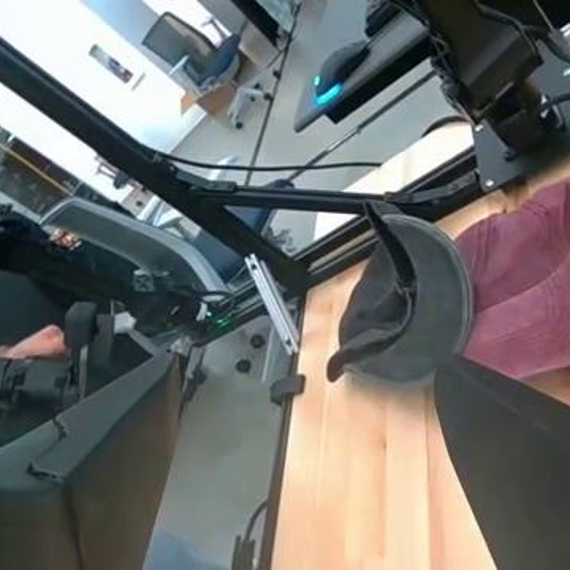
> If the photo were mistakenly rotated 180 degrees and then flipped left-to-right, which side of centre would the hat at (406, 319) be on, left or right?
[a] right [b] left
[a] right
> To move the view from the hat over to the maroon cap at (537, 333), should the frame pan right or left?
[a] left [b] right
[b] right
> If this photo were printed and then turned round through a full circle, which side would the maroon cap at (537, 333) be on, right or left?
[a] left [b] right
[b] right
